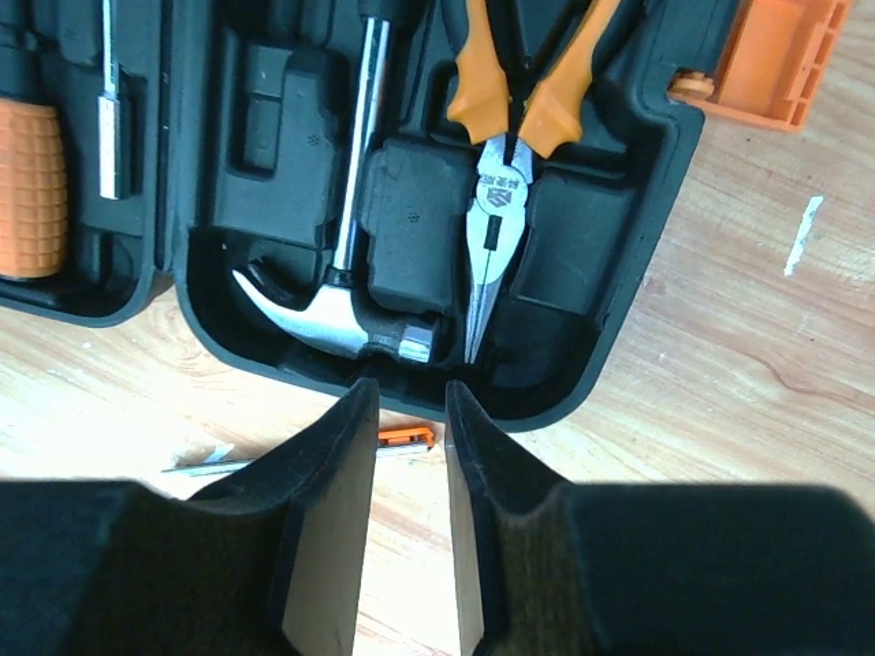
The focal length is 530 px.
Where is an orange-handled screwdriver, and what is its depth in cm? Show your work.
Position in the image: (32, 149)
Edges: (33, 40), (33, 278)
Size in the image = 278 − 40 = 238 px
Real size ≈ 8.1 cm
Distance = focal length × real size ÷ size in the image = 530 × 8.1 ÷ 238 = 18.0 cm
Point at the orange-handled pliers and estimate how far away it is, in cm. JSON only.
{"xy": [481, 103], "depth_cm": 15.1}
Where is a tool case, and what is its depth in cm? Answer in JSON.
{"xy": [241, 88], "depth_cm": 16.5}
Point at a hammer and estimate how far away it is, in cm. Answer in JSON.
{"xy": [342, 321], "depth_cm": 18.0}
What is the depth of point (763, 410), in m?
0.189
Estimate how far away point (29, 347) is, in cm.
23.9
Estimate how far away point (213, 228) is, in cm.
18.0
